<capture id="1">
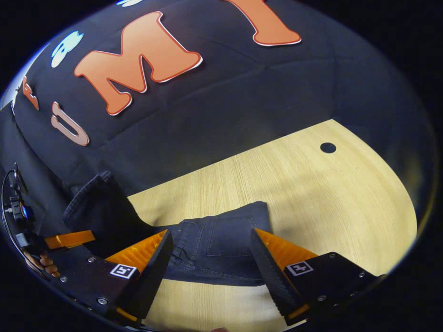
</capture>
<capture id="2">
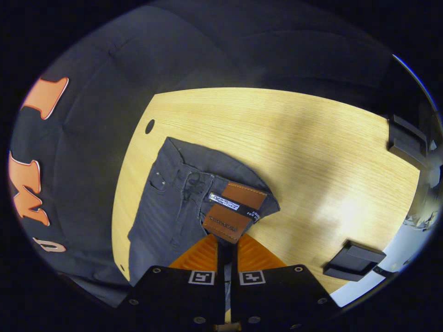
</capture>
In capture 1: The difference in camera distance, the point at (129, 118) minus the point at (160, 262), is 303 mm.
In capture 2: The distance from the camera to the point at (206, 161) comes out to 245 mm.
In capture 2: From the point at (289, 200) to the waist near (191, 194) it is 151 mm.
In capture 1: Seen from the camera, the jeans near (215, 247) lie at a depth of 302 mm.
